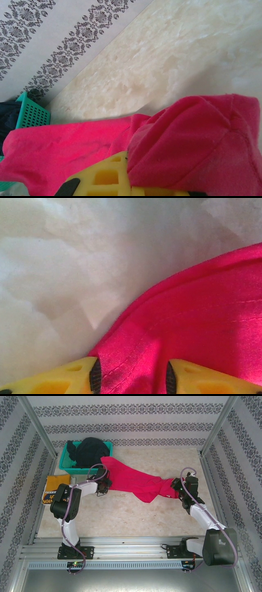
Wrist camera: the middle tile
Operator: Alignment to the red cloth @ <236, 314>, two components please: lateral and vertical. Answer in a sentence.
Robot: To line the gripper up with the red cloth @ <236, 314>, it should move 5.0 centimetres to the right and 1.3 centimetres up.
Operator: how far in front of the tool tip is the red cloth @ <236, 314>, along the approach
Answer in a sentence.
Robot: In the pointing direction, the distance still to close between the jaws and the red cloth @ <236, 314> is 2.2 centimetres.
